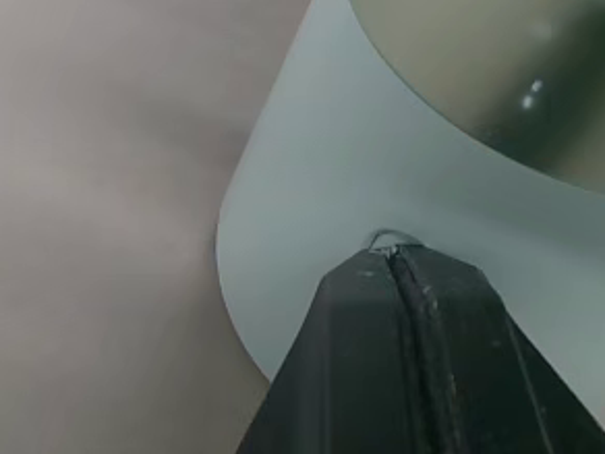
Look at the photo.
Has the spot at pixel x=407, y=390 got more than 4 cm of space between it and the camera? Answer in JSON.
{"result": true}
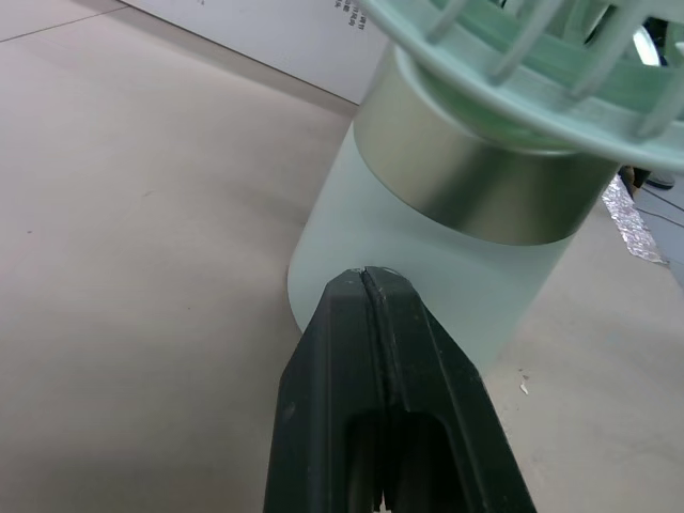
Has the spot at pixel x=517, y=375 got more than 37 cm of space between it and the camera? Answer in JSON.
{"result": false}
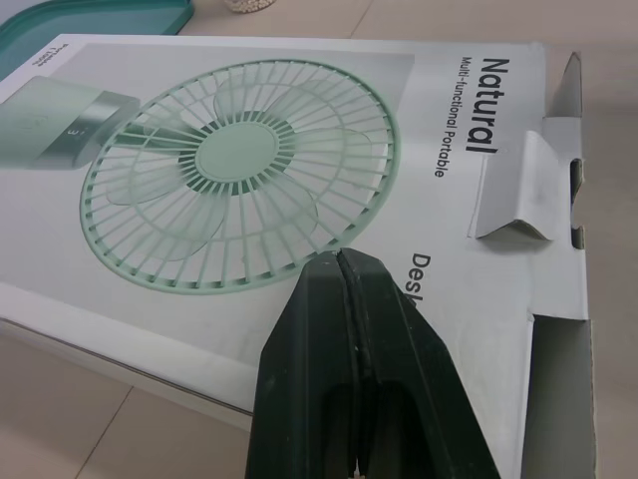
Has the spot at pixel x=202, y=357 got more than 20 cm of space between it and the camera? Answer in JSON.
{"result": false}
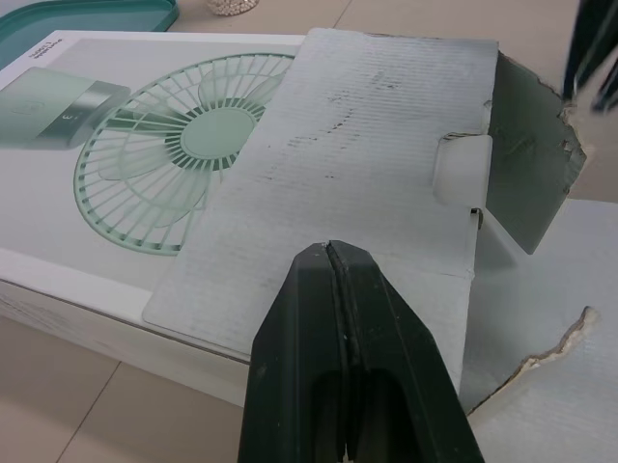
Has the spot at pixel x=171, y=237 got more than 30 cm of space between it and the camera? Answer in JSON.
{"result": false}
